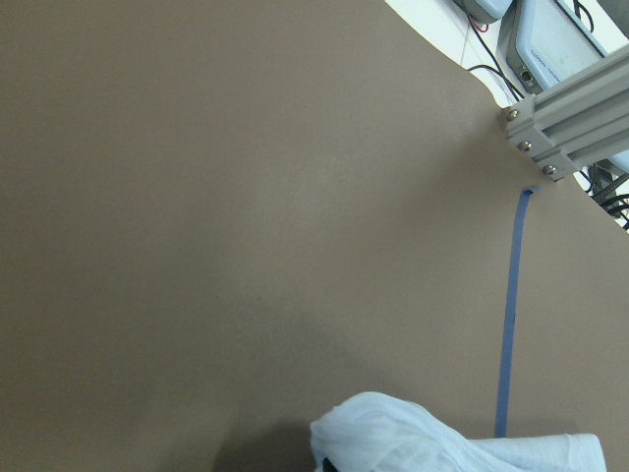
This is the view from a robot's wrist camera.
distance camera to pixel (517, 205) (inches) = 13.4
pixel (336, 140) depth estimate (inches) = 10.1
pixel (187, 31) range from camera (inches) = 8.7
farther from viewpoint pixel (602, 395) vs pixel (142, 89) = pixel (602, 395)
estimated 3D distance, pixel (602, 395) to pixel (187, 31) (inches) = 14.2
